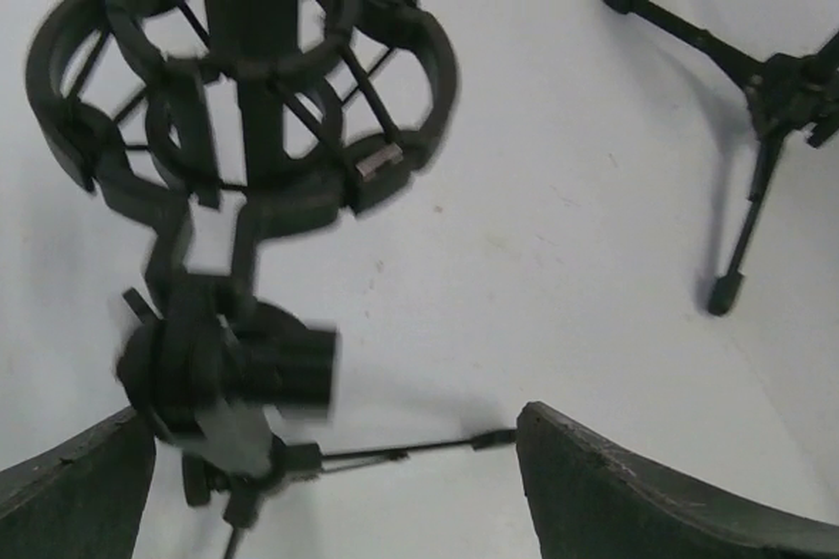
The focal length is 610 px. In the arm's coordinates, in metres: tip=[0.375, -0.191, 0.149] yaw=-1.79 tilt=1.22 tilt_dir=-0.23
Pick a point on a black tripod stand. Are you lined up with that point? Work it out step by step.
Black tripod stand: at (801, 98)
Spot straight below the gripper: (330, 488)
Error right in the picture ≈ 0.234 m
Error up in the picture ≈ 0.185 m
Picture right, in the arm's axes = (cos(yaw), sin(yaw)) = (cos(-1.79), sin(-1.79)) = (-0.217, -0.976)
Picture up, in the arm's axes = (-sin(yaw), cos(yaw)) = (0.976, -0.217)
Move = error right × picture right + error up × picture up = 0.234 × (-0.217, -0.976) + 0.185 × (0.976, -0.217) = (0.130, -0.269) m
Target = tip + move = (0.375, -0.191) + (0.130, -0.269) = (0.505, -0.460) m
Distance to move = √(0.130² + (-0.269)²) = 0.299 m
Lined up (within 0.02 m)? 0.299 ≥ 0.02, so no
